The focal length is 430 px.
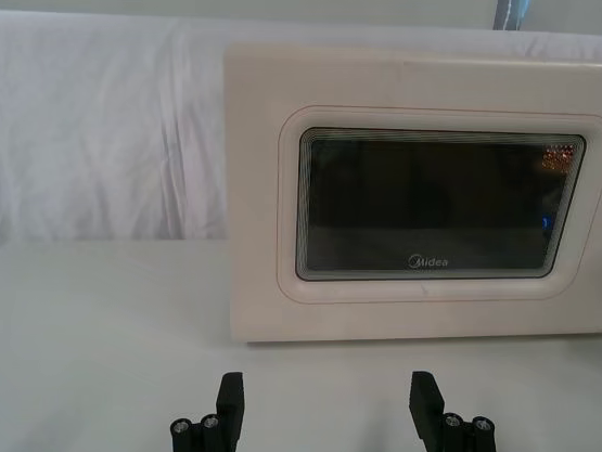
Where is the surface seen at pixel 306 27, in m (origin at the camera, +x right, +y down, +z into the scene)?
(0.008, -0.287, 0.628)

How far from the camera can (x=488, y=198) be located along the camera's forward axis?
1.153 feet

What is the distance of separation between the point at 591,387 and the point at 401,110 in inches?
11.14

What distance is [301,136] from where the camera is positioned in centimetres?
31.0

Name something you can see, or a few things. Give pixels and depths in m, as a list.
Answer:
- door [431,292]: 0.374 m

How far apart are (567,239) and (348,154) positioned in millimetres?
211

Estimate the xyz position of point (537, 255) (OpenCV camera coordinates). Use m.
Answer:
(0.209, 0.026, 0.377)

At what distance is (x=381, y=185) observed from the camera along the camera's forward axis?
1.106 feet

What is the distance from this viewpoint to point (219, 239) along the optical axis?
70.0cm

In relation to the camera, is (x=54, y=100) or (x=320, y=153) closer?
(x=320, y=153)

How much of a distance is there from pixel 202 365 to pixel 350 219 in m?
0.184

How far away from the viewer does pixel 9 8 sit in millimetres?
769

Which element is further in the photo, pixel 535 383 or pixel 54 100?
pixel 54 100

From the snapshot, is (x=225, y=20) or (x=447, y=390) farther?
(x=225, y=20)

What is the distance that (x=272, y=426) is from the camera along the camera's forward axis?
0.313 metres

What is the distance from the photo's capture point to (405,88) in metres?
0.304

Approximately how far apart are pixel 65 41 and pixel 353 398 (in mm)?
587

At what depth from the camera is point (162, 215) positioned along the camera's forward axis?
0.679m
